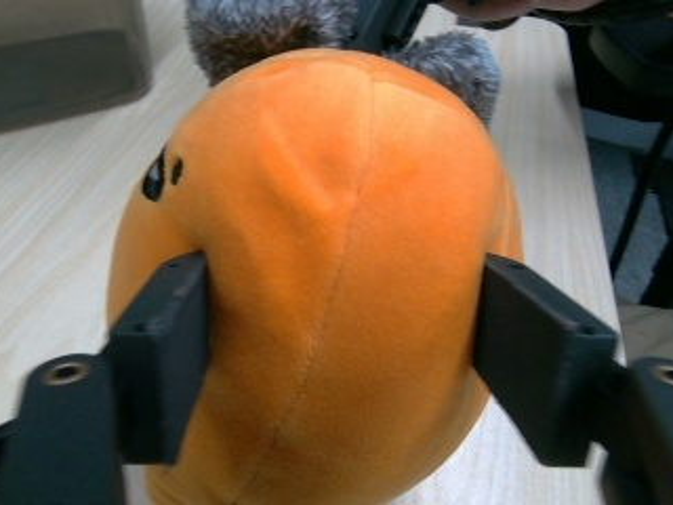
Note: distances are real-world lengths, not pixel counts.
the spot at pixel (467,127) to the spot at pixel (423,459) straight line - 6.6cm
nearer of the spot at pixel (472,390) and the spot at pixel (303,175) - the spot at pixel (303,175)
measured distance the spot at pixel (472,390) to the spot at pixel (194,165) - 7.3cm
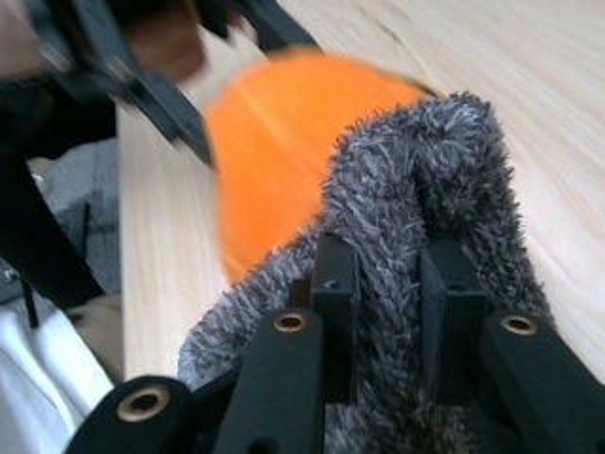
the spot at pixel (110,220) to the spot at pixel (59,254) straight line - 99.5cm
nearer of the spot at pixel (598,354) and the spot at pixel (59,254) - the spot at pixel (598,354)
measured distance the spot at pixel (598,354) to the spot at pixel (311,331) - 16.6cm
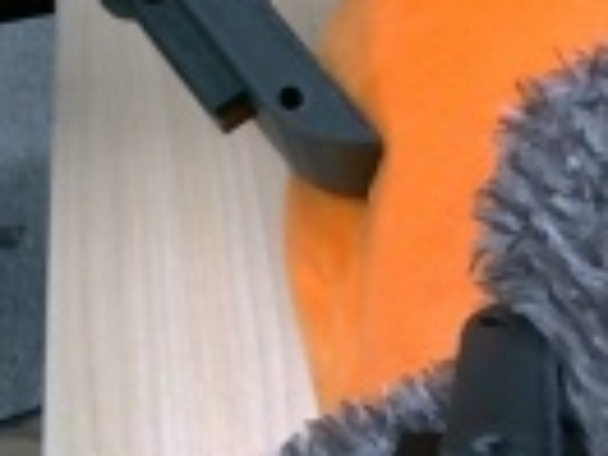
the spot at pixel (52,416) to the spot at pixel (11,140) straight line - 135.9cm
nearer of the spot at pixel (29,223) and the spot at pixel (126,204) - the spot at pixel (126,204)
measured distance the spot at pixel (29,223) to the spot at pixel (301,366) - 123.2cm
